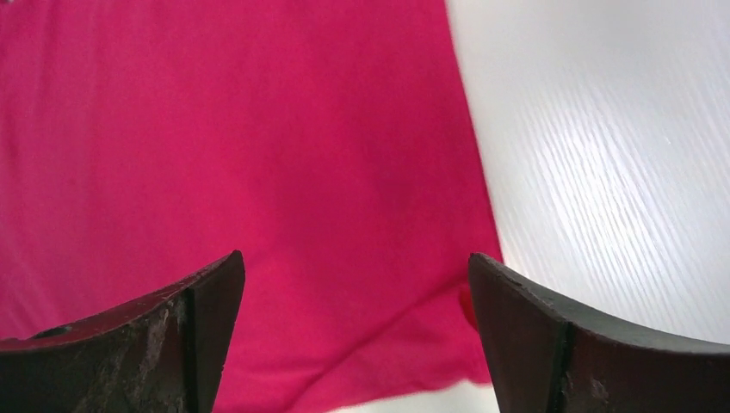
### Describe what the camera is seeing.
A deep pink cloth lies on a plain white surface, with the two dark gripper fingers reaching in from the bottom corners.

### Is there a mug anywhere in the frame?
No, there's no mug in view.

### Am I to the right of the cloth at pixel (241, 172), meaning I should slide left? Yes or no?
Yes.

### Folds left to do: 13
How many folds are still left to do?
There are 13 folds left to do.

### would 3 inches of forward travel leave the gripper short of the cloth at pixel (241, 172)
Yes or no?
Yes.

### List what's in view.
pink cloth, white surface, two dark gripper fingers

